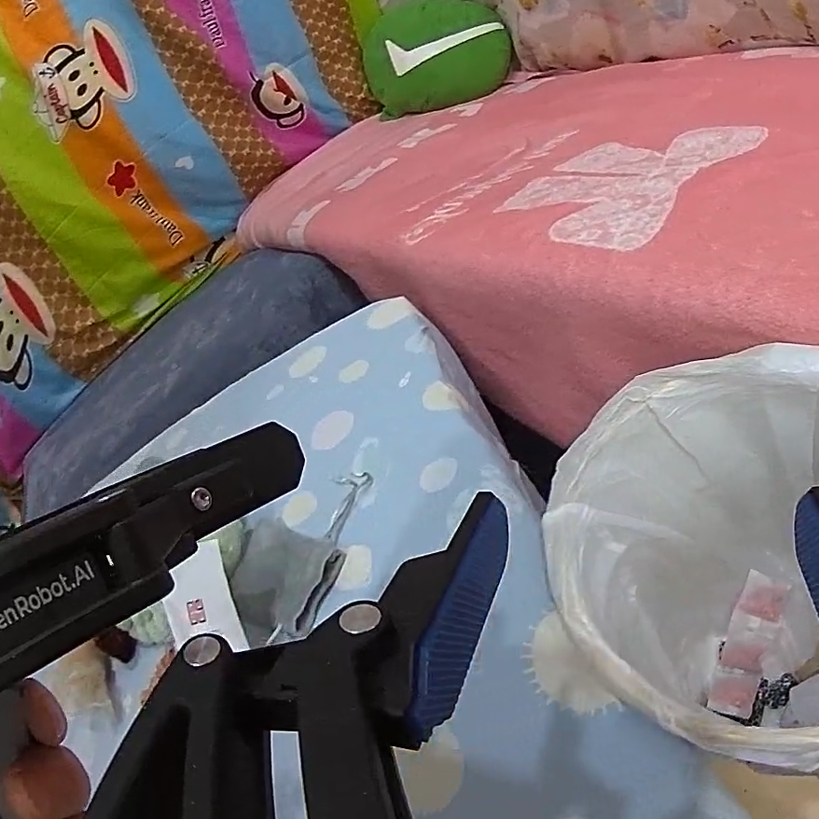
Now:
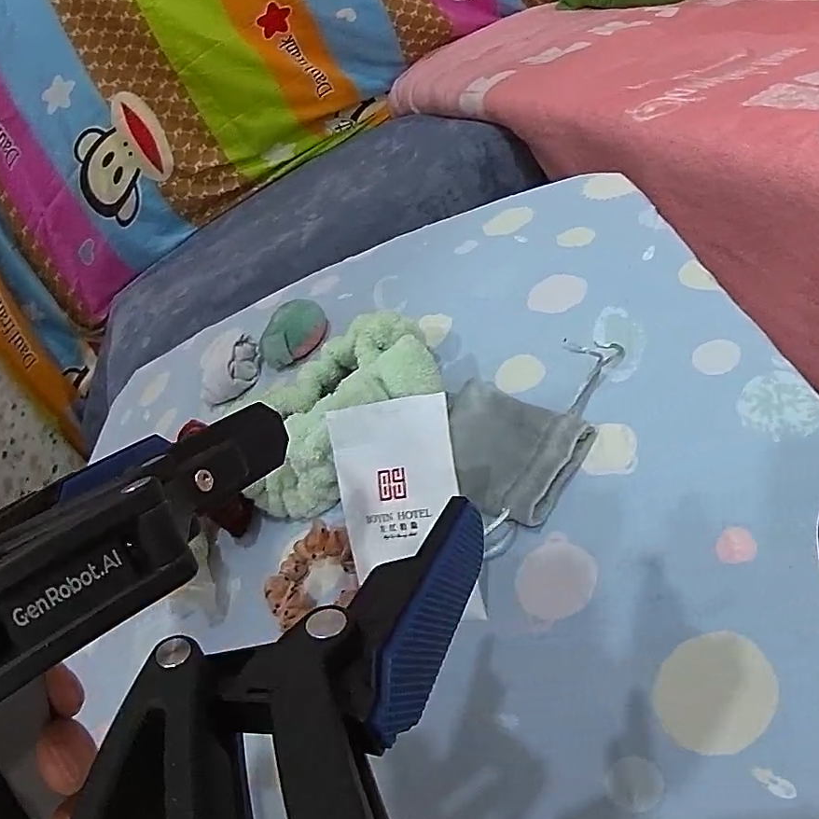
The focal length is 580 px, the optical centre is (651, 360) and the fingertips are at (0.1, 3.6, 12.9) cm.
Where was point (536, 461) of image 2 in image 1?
[300, 583]
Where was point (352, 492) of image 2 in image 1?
[175, 620]
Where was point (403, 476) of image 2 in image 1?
[202, 605]
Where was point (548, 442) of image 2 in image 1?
[308, 567]
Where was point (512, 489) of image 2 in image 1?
[284, 607]
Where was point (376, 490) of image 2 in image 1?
[188, 617]
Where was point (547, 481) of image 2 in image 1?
[304, 599]
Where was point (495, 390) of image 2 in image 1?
[281, 525]
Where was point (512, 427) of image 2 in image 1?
[288, 555]
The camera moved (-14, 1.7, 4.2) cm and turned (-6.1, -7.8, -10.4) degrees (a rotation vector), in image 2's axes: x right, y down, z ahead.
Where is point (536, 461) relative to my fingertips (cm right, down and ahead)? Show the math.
In image 1: (300, 583)
Lens distortion: too large to triangulate
Estimated depth ≈ 29.8 cm
Right of the camera = (x - centre x) * depth / focal length = (536 - 651) * 29.8 / 580 = -5.9 cm
Down from the camera = (y - centre y) * depth / focal length = (461 - 360) * 29.8 / 580 = 5.2 cm
Offset = (right, down, depth) - fingertips = (-5.9, 5.2, 29.8) - (0.1, 3.6, 12.9) = (-6.0, 1.6, 16.9) cm
If I closed now, would that point be between the fingertips? no
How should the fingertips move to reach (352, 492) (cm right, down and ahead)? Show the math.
In image 1: (175, 620)
Lens distortion: too large to triangulate
Estimated depth ≈ 25.7 cm
Right of the camera ≈ -15.0 cm
Down from the camera ≈ 6.6 cm
Offset = (right, down, depth) - fingertips = (-15.0, 6.6, 25.7) - (0.1, 3.6, 12.9) = (-15.1, 3.0, 12.8) cm
If I closed now, would that point be between the fingertips? no
